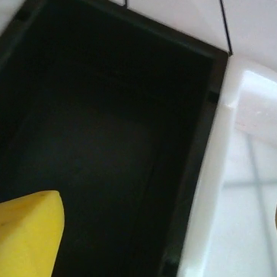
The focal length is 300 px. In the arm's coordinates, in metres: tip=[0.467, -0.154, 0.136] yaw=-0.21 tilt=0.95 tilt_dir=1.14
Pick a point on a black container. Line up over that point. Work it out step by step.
Black container: pixel (75, 117)
Going straight down, the gripper lands at: (113, 224)
Gap right in the picture ≈ -0.034 m
Gap up in the picture ≈ 0.072 m
Picture right, in the arm's axes = (cos(yaw), sin(yaw)) = (cos(-0.21), sin(-0.21)) = (0.978, -0.208)
Picture up, in the arm's axes = (-sin(yaw), cos(yaw)) = (0.208, 0.978)
Move = gap right × picture right + gap up × picture up = -0.034 × (0.978, -0.208) + 0.072 × (0.208, 0.978) = (-0.018, 0.077) m
Target = tip + move = (0.467, -0.154) + (-0.018, 0.077) = (0.449, -0.077) m
Length of the move = √((-0.018)² + 0.077²) = 0.079 m
Lined up already (within 0.02 m)? 0.079 ≥ 0.02, so no
